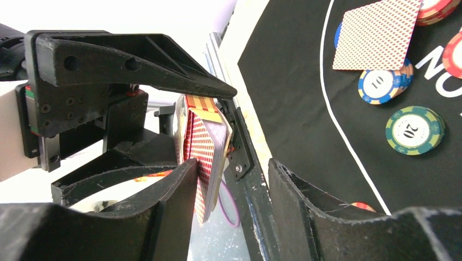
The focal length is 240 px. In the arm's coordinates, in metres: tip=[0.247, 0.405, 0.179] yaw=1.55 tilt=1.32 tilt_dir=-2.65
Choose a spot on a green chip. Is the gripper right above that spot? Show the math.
Green chip: at (414, 130)
Where the gripper would land: (385, 176)
Error right in the image: about 0.037 m
Error up in the image: about 0.036 m
Image right, in the arm's axes = (cos(yaw), sin(yaw)) = (cos(1.55), sin(1.55)) = (0.021, 1.000)
Image up, in the arm's axes = (-sin(yaw), cos(yaw)) = (-1.000, 0.021)
Move = error right * image right + error up * image up = 0.037 * (0.021, 1.000) + 0.036 * (-1.000, 0.021) = (-0.035, 0.038) m
Target = tip + move = (0.247, 0.405) + (-0.035, 0.038) = (0.212, 0.443) m
Distance to move = sqrt((-0.035)^2 + 0.038^2) = 0.052 m
Lined up (within 0.02 m)? 0.052 >= 0.02, so no
